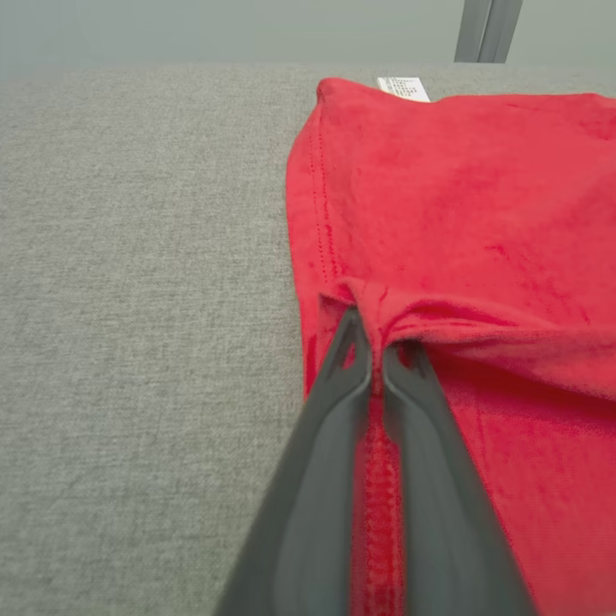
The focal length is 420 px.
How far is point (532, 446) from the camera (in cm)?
12.0
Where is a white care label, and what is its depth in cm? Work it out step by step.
Location: (403, 86)
Edges: (378, 85), (424, 90)
Size in pixels = sqrt((424 - 378)**2 + (90 - 85)**2) = 46 px
Actual size ~ 2.7 cm
Distance from the camera = focal length * actual size / size in pixels = 420 * 2.7 / 46 = 24.7 cm
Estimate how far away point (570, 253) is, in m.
0.162
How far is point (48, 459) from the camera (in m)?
0.113
